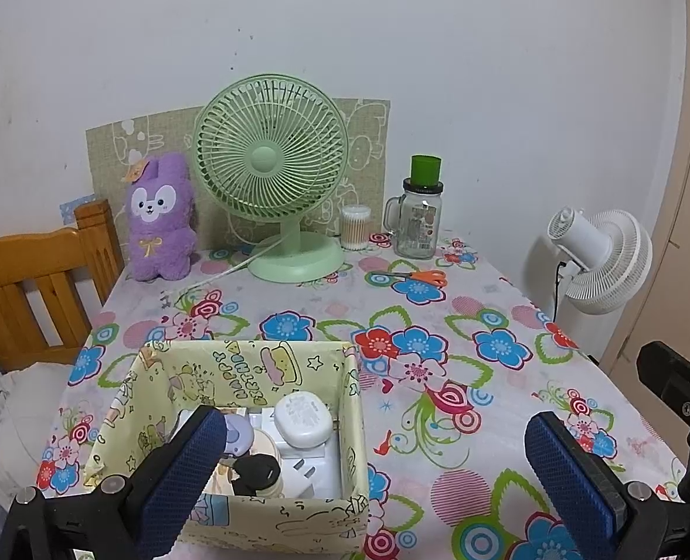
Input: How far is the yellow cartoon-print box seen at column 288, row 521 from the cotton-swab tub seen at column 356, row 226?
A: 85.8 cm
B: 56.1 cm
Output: B
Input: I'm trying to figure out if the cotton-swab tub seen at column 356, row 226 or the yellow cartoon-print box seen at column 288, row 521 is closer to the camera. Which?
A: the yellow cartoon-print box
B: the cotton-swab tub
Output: A
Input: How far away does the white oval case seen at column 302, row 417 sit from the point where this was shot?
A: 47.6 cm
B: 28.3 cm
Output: B
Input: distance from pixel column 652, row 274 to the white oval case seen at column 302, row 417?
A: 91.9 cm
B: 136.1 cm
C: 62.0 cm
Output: B
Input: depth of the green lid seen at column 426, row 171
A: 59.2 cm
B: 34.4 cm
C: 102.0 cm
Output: A
